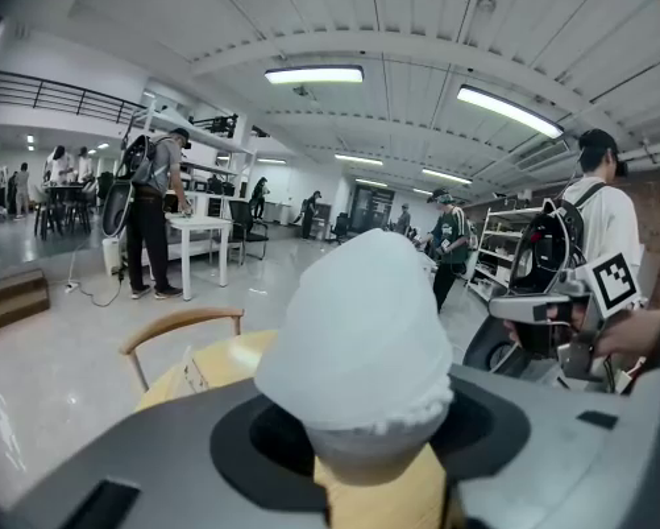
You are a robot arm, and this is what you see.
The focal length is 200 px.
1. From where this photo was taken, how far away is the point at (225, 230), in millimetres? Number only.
2121
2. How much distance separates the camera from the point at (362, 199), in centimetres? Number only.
509.5
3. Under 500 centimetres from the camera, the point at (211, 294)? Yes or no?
Yes.
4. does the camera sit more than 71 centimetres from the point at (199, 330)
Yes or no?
Yes.
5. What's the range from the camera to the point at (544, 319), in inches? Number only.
5.8
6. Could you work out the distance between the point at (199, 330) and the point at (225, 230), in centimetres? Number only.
109.3
